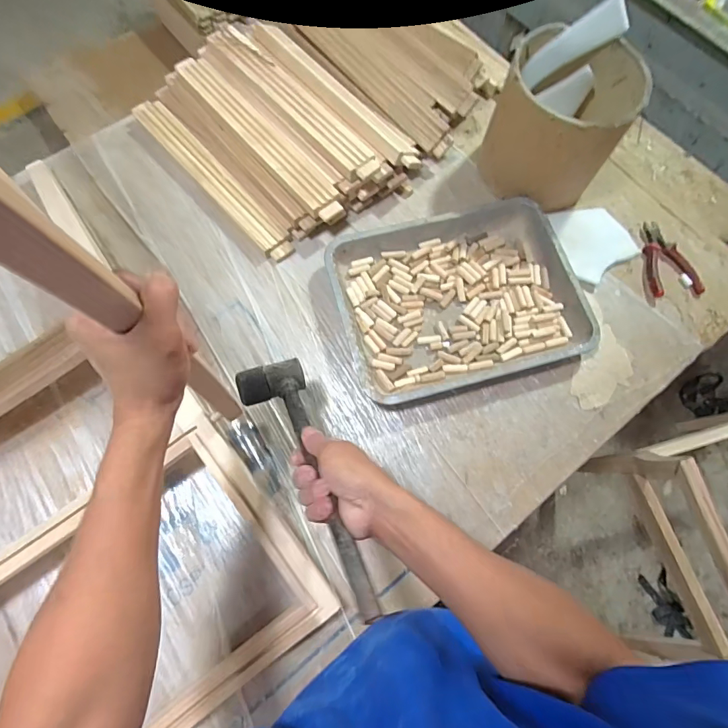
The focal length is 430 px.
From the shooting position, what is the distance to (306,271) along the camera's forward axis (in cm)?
73.3

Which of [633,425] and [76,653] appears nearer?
[76,653]

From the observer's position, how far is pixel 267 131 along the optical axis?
0.735 metres

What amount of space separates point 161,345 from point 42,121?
6.924 ft

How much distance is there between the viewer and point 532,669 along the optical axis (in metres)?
0.341

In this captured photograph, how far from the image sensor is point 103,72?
1.659m

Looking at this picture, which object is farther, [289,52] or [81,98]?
[81,98]

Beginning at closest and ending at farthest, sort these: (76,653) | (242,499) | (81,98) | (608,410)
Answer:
(76,653), (242,499), (608,410), (81,98)

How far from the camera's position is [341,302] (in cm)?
66.9

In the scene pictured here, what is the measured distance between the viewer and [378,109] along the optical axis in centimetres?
77.8

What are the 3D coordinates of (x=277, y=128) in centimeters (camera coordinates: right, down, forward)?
(-14.8, -40.3, 73.4)

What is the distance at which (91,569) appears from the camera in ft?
0.956

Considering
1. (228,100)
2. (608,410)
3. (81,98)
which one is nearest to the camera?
(608,410)

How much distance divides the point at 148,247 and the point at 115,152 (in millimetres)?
226

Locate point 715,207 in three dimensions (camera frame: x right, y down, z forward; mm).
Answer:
(1002, -446, 1223)

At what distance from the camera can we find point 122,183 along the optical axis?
778 millimetres

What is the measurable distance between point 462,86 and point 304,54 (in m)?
0.293

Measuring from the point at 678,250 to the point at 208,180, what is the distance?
833 mm

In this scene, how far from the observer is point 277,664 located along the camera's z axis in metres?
0.566

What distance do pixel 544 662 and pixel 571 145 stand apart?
0.653 meters

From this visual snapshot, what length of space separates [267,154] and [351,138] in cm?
14.6

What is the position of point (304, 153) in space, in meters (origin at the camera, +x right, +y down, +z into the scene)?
(-0.100, -0.353, 0.719)
